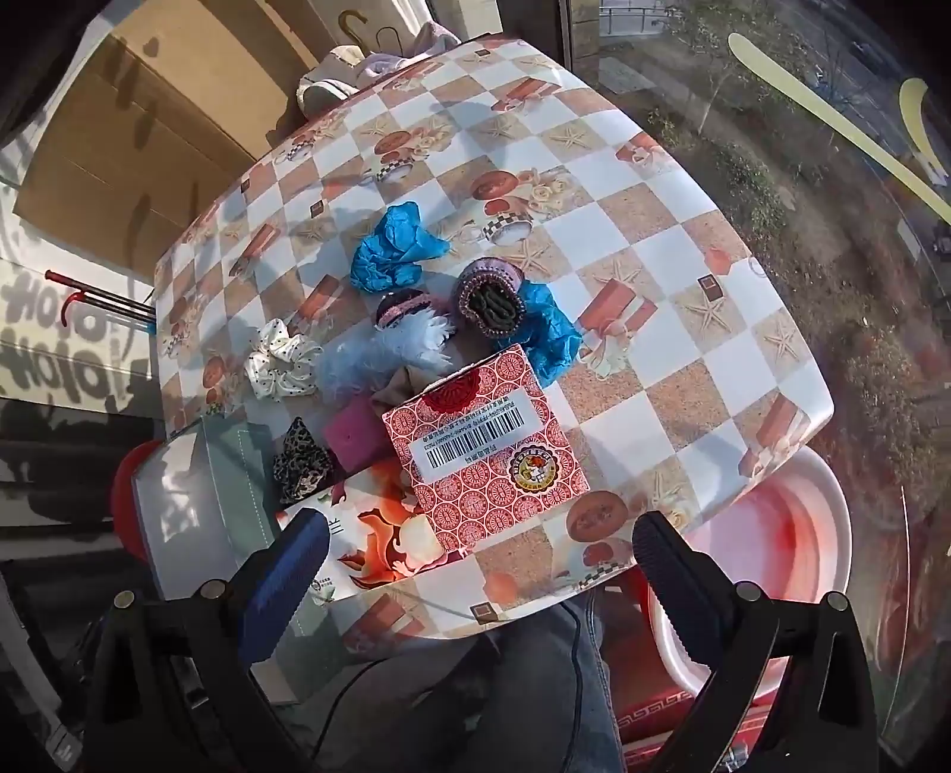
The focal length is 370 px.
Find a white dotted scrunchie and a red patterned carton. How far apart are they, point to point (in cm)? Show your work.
White dotted scrunchie: at (279, 356), depth ~ 34.1 cm
Red patterned carton: at (485, 458), depth ~ 16.9 cm
Difference in the image plane ~ 22.6 cm
Depth difference = 34.1 - 16.9 = 17.2 cm
Distance = sqrt(difference in the image plane**2 + depth difference**2) = sqrt(22.6**2 + 17.2**2) = 28.4 cm
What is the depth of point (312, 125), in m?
0.42
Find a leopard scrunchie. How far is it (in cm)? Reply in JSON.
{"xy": [299, 461], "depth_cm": 32.2}
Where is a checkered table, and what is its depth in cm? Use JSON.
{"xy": [654, 297], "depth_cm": 30.8}
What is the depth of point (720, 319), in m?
0.29
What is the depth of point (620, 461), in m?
0.30
